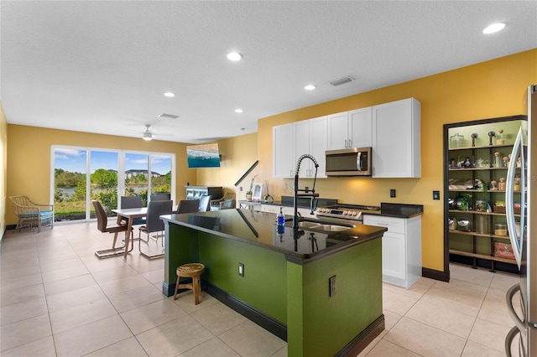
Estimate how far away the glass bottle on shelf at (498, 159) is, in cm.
393.4
